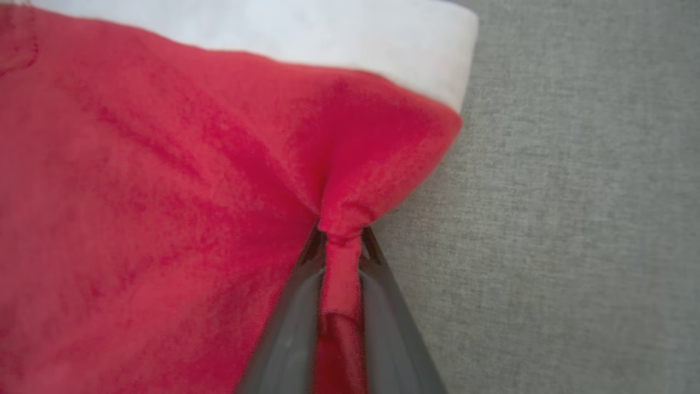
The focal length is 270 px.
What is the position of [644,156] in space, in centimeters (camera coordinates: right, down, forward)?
(9.7, -2.0, 8.2)

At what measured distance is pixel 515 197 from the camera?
89 mm

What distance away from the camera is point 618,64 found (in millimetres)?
84

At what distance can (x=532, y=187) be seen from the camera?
88 mm

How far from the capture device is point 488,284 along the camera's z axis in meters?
0.09

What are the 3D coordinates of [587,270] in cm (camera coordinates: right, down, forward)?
(7.9, 1.8, 8.5)

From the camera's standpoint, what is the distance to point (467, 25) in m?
0.09

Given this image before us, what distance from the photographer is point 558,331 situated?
87 mm

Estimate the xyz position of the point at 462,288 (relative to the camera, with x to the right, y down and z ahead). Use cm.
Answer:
(3.9, 2.5, 9.2)

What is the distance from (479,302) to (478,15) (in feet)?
0.33

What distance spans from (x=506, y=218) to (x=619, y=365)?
0.06 metres

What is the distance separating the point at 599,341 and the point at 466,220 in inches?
2.37

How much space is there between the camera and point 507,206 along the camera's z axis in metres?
0.09

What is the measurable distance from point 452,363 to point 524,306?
0.03 m

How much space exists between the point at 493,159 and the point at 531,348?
6.6 cm

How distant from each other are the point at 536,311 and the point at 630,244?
3.7cm

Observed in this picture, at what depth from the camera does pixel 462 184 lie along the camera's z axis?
0.09 m

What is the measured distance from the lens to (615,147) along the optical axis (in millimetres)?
84
